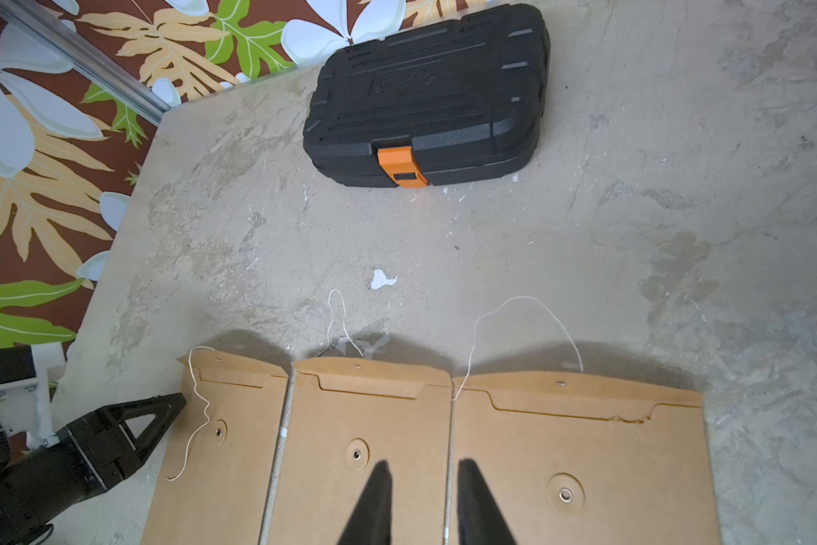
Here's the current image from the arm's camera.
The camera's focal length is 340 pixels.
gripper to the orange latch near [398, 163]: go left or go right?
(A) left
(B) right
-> A
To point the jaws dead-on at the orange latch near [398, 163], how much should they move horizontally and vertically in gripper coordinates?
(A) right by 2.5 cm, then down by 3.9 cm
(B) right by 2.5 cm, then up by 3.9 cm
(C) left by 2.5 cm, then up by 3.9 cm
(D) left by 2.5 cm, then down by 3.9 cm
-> C
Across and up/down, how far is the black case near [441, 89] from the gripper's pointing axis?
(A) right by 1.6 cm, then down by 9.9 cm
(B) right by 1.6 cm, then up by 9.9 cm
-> B
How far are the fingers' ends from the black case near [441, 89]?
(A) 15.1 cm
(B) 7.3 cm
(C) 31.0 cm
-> C
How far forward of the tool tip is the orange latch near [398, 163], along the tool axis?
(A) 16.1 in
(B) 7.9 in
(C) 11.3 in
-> C
